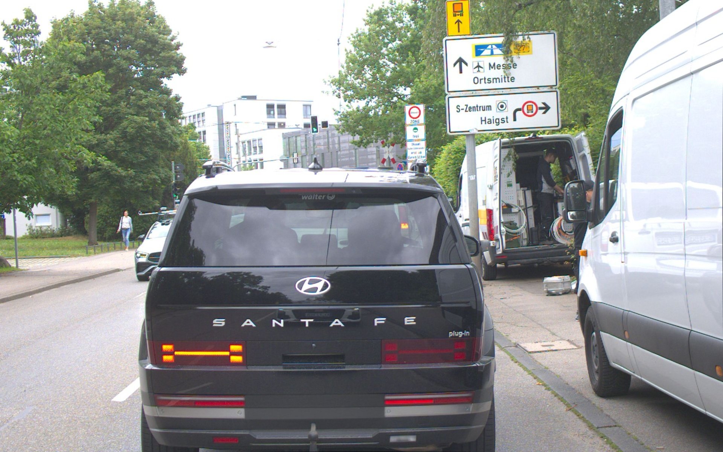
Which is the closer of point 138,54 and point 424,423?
point 424,423

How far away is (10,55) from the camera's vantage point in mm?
34686

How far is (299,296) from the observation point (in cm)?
595

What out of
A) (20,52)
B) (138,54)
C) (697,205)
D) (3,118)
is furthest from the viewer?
(138,54)

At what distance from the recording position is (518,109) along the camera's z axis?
74.8 ft

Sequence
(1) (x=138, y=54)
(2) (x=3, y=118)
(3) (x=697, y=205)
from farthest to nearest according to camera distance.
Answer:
1. (1) (x=138, y=54)
2. (2) (x=3, y=118)
3. (3) (x=697, y=205)

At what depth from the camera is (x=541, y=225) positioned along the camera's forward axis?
2368cm

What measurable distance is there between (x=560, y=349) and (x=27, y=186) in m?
24.5

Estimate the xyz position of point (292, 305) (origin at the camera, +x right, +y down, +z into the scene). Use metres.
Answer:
(-0.32, 0.40, 6.10)

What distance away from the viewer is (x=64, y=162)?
36832 mm

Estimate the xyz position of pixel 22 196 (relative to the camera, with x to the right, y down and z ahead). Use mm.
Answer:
(-9263, -692, 35445)

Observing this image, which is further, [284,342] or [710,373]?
[710,373]

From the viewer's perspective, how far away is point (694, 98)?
22.8ft

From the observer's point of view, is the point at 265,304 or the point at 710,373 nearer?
the point at 265,304

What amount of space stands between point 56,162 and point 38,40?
11.0 feet

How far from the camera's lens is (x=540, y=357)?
12709mm

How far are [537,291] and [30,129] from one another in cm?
1998

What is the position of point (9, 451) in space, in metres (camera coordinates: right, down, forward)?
(-2.17, 1.42, 8.03)

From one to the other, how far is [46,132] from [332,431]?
30.9 m

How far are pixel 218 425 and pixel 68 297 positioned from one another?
19.9 metres

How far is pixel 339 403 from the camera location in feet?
20.1

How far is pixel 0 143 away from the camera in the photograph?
32.5m

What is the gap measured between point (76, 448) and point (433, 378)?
3.05 m
